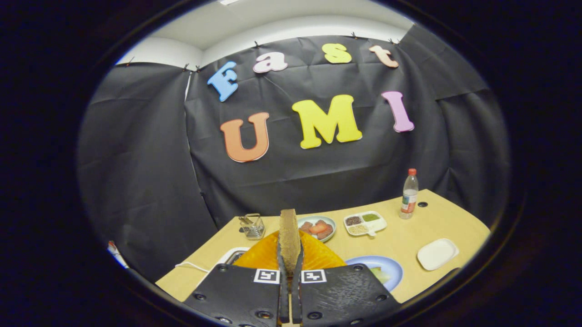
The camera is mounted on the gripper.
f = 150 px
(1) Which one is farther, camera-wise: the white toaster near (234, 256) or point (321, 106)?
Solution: Farther: point (321, 106)
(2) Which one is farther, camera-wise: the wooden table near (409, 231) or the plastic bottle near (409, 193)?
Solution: Farther: the plastic bottle
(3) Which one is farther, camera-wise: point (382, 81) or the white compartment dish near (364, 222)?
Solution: Farther: point (382, 81)
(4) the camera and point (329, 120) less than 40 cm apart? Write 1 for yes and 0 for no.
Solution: 0
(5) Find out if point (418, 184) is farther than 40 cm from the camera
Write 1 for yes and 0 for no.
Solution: 1
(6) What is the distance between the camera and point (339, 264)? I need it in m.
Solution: It's 0.072 m away.
